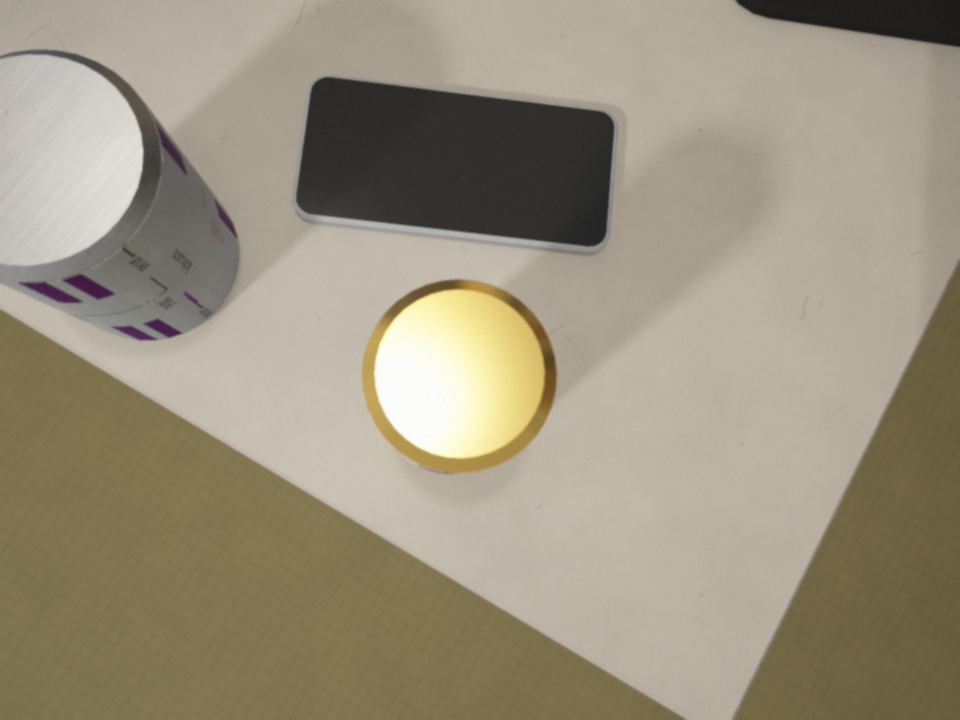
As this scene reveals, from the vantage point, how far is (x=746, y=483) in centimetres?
34.7

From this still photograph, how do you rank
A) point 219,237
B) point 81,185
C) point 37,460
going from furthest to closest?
1. point 37,460
2. point 219,237
3. point 81,185

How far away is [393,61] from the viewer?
0.36m

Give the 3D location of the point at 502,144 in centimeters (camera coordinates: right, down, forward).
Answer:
(1.0, -9.6, 35.3)

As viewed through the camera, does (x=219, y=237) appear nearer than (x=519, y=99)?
Yes

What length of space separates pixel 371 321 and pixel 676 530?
16.0 centimetres

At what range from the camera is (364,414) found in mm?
340

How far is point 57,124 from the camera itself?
0.779ft

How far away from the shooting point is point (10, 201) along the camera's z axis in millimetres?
233

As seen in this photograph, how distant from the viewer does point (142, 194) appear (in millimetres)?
237

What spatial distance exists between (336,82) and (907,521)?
0.95 m

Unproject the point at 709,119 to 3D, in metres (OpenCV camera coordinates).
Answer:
(0.108, -0.113, 0.371)

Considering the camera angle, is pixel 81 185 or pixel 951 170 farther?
pixel 951 170

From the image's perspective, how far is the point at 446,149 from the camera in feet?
1.15

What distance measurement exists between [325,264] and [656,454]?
168 mm

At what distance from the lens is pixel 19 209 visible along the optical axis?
0.23 m
